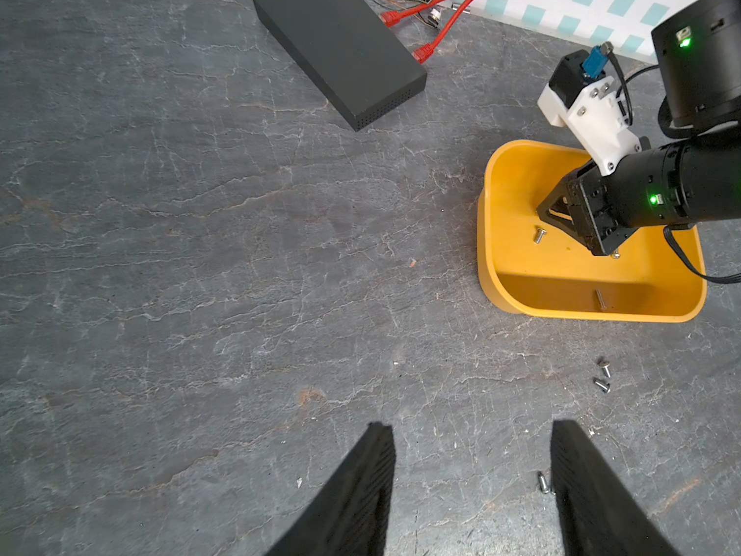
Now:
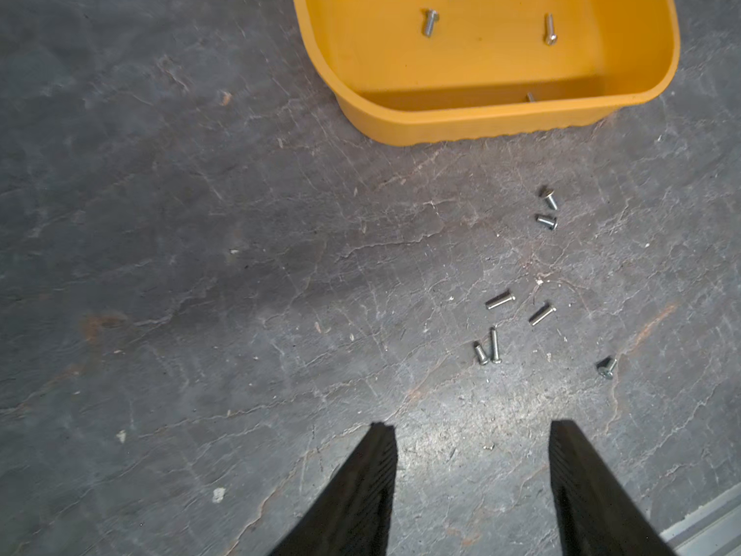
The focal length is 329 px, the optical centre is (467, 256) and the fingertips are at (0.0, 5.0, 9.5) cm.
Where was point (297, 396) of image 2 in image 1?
[411, 482]
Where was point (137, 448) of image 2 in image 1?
[305, 495]
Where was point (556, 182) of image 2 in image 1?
[610, 356]
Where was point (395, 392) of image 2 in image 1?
[477, 499]
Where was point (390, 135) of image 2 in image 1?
[506, 307]
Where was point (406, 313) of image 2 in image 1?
[494, 435]
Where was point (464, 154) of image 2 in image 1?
[549, 323]
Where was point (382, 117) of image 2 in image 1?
[511, 303]
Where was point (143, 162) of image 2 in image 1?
[359, 294]
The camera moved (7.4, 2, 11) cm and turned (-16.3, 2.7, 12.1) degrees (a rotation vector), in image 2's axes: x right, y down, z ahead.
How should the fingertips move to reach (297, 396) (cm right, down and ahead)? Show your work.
Match in image 1: (411, 482)
Lens distortion: small
Without the rotation = (411, 482) rotated by (16.3, -2.7, -12.1) degrees = (437, 372)
Disparity in x = 437 - 297 = 140 px
Pixels from centre = 437 - 467 = -30 px
Depth = (focal length * move right - pixels from centre * move ahead) / disparity = (329 * 7.4 - (-30) * 11) / 140 = (2434.6 - (-330)) / 140 = 2764.6 / 140 = 19.7 cm
Right of the camera ~ -10.2 cm
Down from the camera ~ 7.8 cm
Offset = (right, down, depth) - fingertips = (-10.2, 7.8, 19.7) - (0.0, 5.0, 9.5) = (-10.2, 2.8, 10.2) cm
Would closing now pinch that exact spot? no
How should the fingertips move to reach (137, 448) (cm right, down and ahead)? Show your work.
Match in image 1: (305, 495)
Lens distortion: small
Without the rotation = (305, 495) rotated by (16.3, -2.7, -12.1) degrees = (350, 402)
Disparity in x = 350 - 137 = 213 px
Pixels from centre = 350 - 467 = -117 px
Depth = (focal length * move right - pixels from centre * move ahead) / disparity = (329 * 7.4 - (-117) * 11) / 213 = (2434.6 - (-1287)) / 213 = 3721.6 / 213 = 17.5 cm
Right of the camera ~ -17.6 cm
Down from the camera ~ 9.6 cm
Offset = (right, down, depth) - fingertips = (-17.6, 9.6, 17.5) - (0.0, 5.0, 9.5) = (-17.6, 4.6, 8.0) cm
Would closing now pinch that exact spot? no
